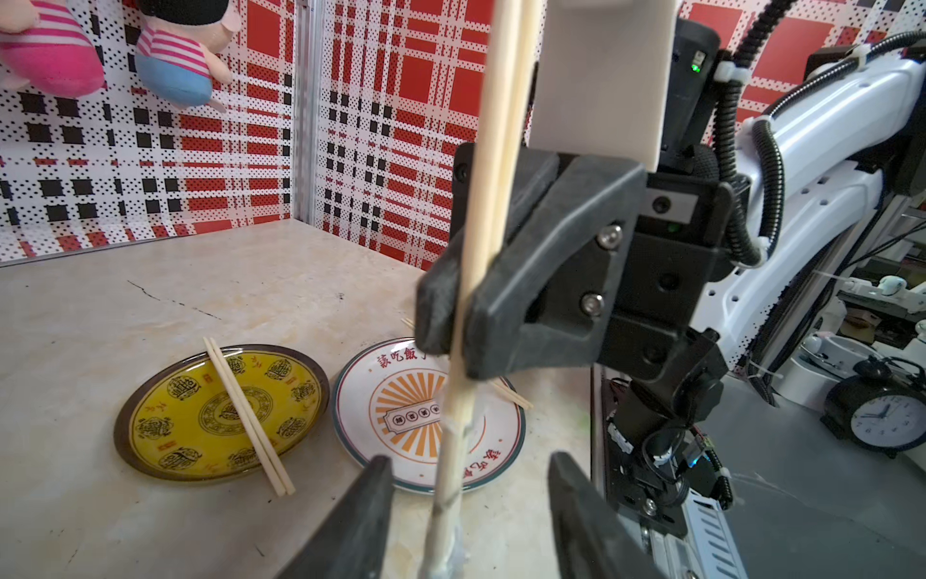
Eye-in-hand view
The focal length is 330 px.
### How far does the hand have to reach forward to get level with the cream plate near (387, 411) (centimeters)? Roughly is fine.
Approx. 18 cm.

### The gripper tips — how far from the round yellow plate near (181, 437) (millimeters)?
roughly 292 mm

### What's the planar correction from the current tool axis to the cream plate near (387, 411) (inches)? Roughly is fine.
You'd move 3 in left and 7 in down.

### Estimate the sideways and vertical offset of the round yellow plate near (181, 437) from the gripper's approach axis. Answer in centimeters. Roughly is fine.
It's 23 cm left and 13 cm down.

